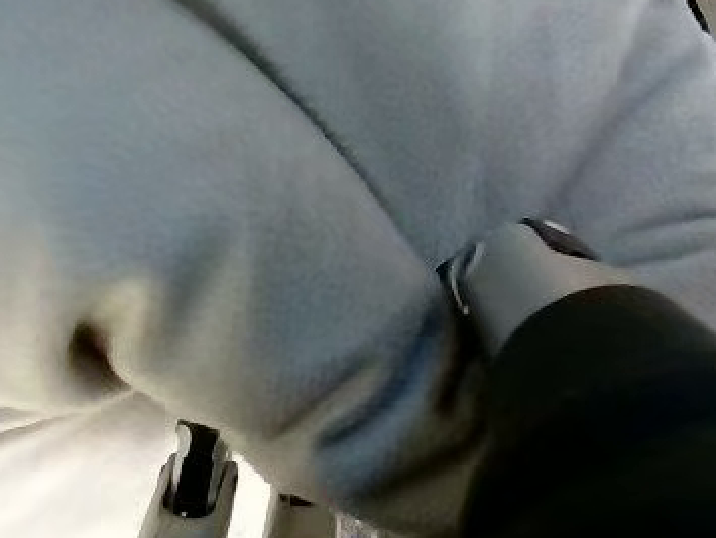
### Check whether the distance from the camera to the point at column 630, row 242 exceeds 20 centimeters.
No

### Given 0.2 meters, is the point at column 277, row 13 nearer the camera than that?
Yes

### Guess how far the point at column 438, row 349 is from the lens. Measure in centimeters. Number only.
7.8

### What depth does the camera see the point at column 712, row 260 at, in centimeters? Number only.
9.6

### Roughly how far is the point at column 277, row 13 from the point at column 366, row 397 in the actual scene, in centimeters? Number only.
5.4

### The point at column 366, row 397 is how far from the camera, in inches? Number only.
3.0

